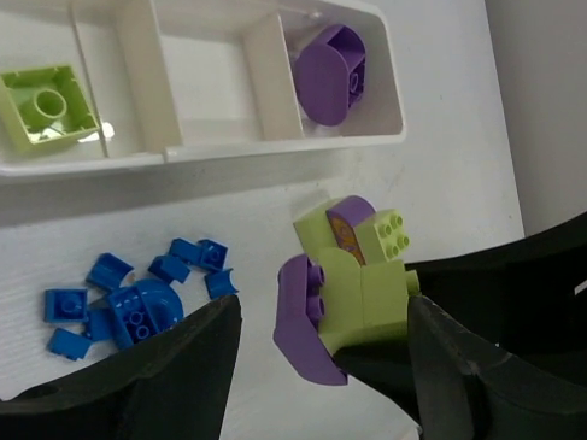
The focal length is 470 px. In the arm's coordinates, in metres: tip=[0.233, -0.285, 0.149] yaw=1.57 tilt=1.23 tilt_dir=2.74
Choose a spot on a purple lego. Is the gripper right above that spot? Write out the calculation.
Purple lego: at (301, 277)
Going straight down, the gripper lands at: (144, 314)
Offset right in the picture ≈ 0.022 m
Offset up in the picture ≈ 0.013 m
Picture right, in the arm's axes = (cos(yaw), sin(yaw)) = (cos(1.57), sin(1.57)) = (0.001, 1.000)
Picture up, in the arm's axes = (-sin(yaw), cos(yaw)) = (-1.000, 0.001)
Move = offset right × picture right + offset up × picture up = 0.022 × (0.001, 1.000) + 0.013 × (-1.000, 0.001) = (-0.013, 0.022) m
Goal = tip + move = (0.233, -0.285) + (-0.013, 0.022) = (0.220, -0.263) m
Length of the move = √((-0.013)² + 0.022²) = 0.026 m
Lined up (within 0.02 m)? 0.026 ≥ 0.02, so no
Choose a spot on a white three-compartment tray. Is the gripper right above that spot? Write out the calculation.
White three-compartment tray: at (181, 48)
Going straight down, the gripper lands at: (144, 314)
Offset right in the picture ≈ 0.015 m
Offset up in the picture ≈ 0.157 m
Picture right, in the arm's axes = (cos(yaw), sin(yaw)) = (cos(1.57), sin(1.57)) = (0.001, 1.000)
Picture up, in the arm's axes = (-sin(yaw), cos(yaw)) = (-1.000, 0.001)
Move = offset right × picture right + offset up × picture up = 0.015 × (0.001, 1.000) + 0.157 × (-1.000, 0.001) = (-0.157, 0.015) m
Goal = tip + move = (0.233, -0.285) + (-0.157, 0.015) = (0.076, -0.270) m
Length of the move = √((-0.157)² + 0.015²) = 0.158 m
Lined up (within 0.02 m)? 0.158 ≥ 0.02, so no
